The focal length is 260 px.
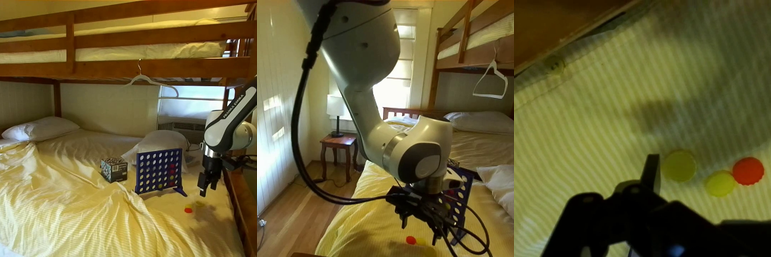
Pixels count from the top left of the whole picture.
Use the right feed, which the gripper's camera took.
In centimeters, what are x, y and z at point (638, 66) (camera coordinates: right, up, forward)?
(-0.3, 5.4, 23.2)

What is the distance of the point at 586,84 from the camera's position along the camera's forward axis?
0.803ft

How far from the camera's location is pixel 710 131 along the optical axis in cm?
24.5

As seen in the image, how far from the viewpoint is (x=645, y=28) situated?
0.219 meters

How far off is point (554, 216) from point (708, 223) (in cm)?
26.2

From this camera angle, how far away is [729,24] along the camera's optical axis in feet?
0.681

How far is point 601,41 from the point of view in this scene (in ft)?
0.753

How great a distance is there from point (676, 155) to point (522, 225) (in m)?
0.198

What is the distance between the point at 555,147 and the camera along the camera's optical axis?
0.270 m

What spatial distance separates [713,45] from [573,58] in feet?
0.396

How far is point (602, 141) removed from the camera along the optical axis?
262 mm

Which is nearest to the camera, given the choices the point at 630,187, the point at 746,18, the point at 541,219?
the point at 630,187

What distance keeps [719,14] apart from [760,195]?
0.186m

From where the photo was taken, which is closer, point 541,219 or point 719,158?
point 719,158

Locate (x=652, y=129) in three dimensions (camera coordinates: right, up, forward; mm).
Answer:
(10, -1, 250)

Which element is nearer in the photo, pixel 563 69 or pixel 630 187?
pixel 630 187

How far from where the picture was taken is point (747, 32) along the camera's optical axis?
20.7 cm
